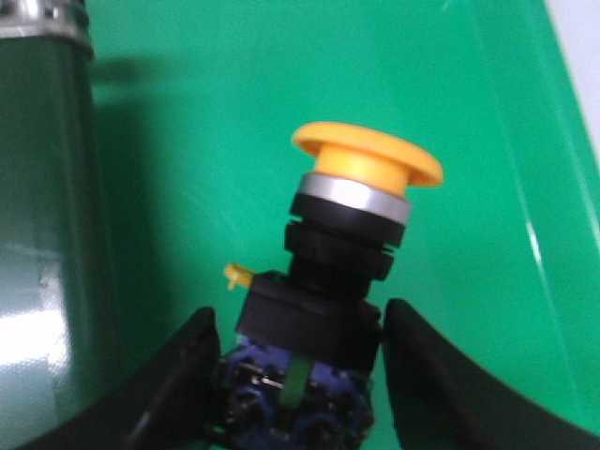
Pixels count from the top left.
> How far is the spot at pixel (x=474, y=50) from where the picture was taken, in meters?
0.261 m
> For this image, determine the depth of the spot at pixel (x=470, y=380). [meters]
0.077 m
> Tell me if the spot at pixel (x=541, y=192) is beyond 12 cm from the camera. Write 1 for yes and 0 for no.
1
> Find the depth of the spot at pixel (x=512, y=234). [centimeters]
24.3 cm
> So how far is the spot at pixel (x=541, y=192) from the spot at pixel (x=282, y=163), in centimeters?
13.3 cm
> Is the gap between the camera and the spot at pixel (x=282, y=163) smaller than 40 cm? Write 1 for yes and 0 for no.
1
